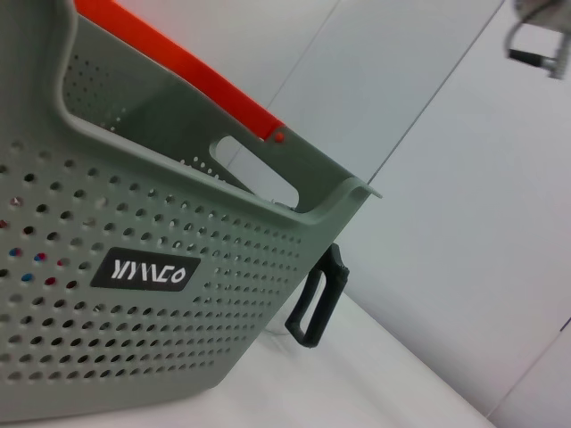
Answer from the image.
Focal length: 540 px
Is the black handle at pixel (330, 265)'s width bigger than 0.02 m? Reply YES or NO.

YES.

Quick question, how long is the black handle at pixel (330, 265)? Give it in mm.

About 100 mm.

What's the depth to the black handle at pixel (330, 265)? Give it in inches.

About 21.5 in.

